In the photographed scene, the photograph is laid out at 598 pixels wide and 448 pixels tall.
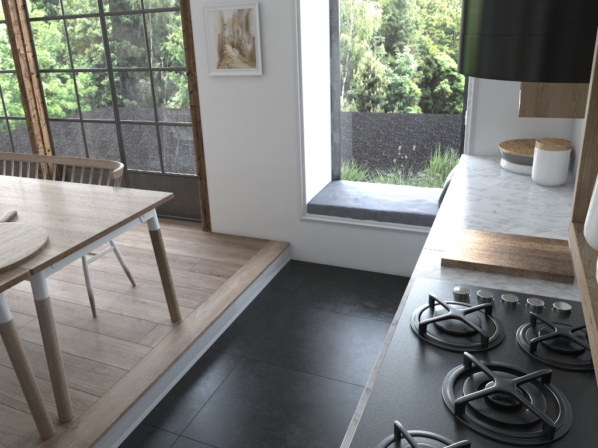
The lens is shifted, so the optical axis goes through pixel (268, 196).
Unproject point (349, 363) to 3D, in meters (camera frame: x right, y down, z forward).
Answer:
(0.42, 0.88, 2.71)

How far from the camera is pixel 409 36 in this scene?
3.63 metres

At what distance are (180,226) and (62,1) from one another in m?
2.09

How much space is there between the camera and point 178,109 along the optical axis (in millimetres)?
4092

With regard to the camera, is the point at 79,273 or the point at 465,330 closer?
the point at 465,330

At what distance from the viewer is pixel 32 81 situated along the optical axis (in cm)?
457

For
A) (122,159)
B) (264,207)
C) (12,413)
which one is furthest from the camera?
(122,159)

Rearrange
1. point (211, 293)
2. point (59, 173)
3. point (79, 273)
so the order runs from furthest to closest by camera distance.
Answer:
1. point (59, 173)
2. point (79, 273)
3. point (211, 293)

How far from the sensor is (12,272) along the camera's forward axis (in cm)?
193

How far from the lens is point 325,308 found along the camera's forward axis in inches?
127

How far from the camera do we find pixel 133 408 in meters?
2.33

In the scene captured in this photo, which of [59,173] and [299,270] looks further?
[59,173]

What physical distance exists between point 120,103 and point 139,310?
1982 mm

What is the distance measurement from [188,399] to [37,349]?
2.90 feet

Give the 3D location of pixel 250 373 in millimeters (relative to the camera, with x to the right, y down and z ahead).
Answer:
(-93, 918, 2679)

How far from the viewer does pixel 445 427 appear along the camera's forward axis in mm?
1088

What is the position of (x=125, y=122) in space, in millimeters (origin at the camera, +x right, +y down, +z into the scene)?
(-1212, -622, 4354)

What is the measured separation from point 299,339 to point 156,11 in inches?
103

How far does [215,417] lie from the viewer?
2.39m

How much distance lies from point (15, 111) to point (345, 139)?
3.13 m

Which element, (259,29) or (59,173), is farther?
(59,173)

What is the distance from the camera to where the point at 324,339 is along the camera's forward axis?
2.92 metres

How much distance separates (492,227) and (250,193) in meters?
2.09
